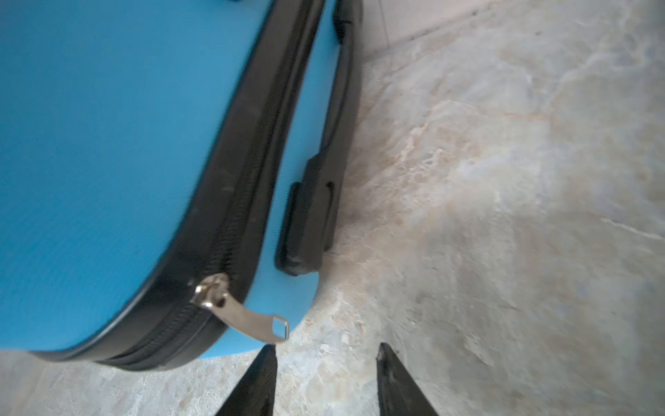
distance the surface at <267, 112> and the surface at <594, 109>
196 mm.

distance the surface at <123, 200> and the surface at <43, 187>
16 mm.

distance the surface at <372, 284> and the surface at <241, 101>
130 mm.

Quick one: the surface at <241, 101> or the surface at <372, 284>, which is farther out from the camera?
The surface at <372, 284>.

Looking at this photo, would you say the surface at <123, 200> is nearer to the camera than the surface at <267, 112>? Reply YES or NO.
YES.

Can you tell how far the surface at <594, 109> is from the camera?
143 mm.

